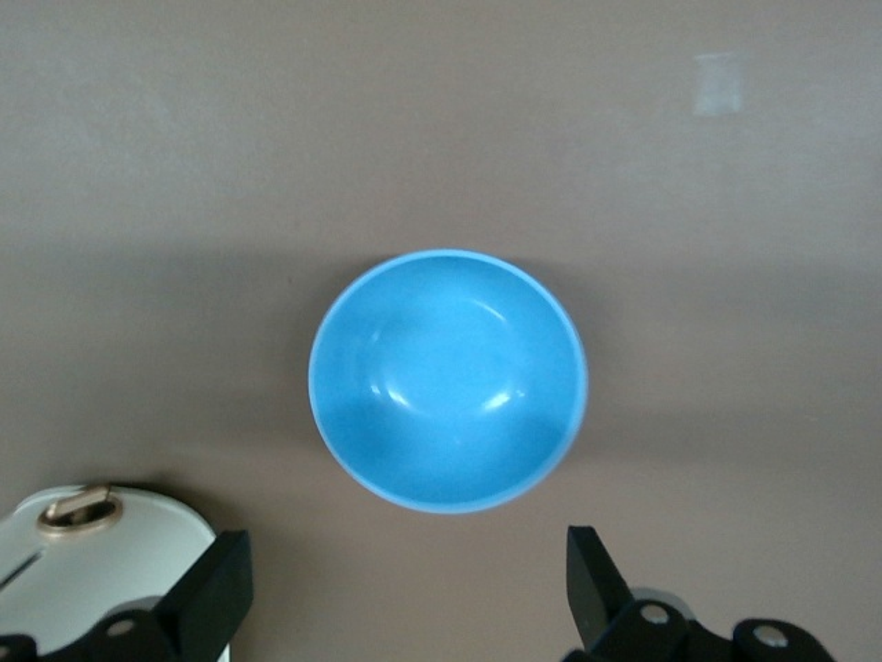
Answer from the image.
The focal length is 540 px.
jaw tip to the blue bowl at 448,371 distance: 14.7 cm.
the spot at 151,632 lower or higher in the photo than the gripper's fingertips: Lower.
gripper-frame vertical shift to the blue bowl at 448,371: Up 3.0 cm.
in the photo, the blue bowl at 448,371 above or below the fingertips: Above.
